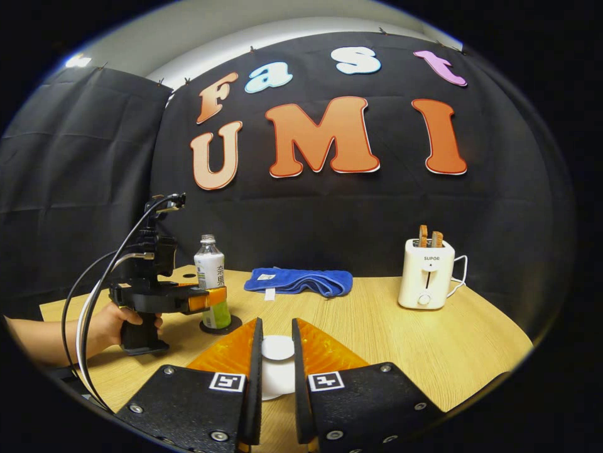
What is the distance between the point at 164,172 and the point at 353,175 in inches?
37.32

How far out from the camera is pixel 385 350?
0.244 m

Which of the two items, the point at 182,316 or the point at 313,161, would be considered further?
the point at 313,161

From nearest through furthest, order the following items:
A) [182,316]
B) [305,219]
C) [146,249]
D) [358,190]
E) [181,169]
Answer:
1. [146,249]
2. [182,316]
3. [358,190]
4. [305,219]
5. [181,169]

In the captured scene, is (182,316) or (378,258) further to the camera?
(378,258)

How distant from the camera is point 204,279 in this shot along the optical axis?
1.026 feet

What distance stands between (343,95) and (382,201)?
43.2cm

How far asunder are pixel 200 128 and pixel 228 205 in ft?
1.610

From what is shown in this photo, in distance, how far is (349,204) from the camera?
23.14 inches

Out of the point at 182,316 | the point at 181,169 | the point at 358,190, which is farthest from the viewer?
the point at 181,169

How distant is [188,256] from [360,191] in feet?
2.627

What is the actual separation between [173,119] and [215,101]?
0.356 meters

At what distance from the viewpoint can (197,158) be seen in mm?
769

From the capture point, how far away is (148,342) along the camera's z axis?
19.3 centimetres

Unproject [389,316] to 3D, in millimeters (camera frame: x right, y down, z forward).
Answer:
(194, 209, 355)

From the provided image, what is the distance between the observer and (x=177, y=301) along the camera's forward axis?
0.216 meters

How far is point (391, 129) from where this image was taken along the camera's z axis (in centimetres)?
50.0

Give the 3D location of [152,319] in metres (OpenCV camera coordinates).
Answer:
(-0.227, 0.166, 0.215)

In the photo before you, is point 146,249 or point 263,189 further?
point 263,189

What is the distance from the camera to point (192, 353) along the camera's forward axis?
237mm

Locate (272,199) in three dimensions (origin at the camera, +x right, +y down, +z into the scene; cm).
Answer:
(-9.8, -10.4, 67.0)

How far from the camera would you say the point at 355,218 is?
58.7 cm

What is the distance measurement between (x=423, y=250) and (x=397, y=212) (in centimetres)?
21.5
